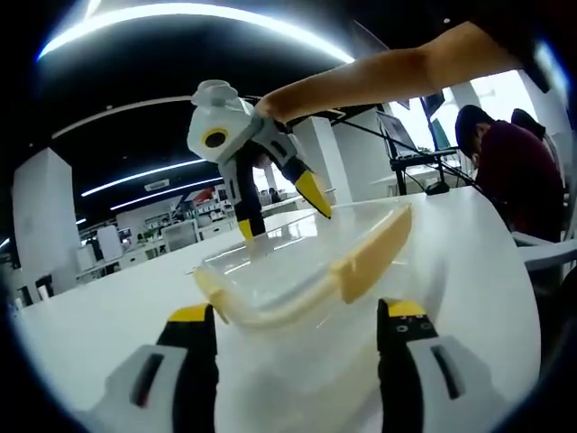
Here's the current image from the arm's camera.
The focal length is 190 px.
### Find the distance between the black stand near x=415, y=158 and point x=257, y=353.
0.8 m

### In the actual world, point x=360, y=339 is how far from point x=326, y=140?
4.8 m

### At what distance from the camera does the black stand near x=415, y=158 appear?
0.6 m

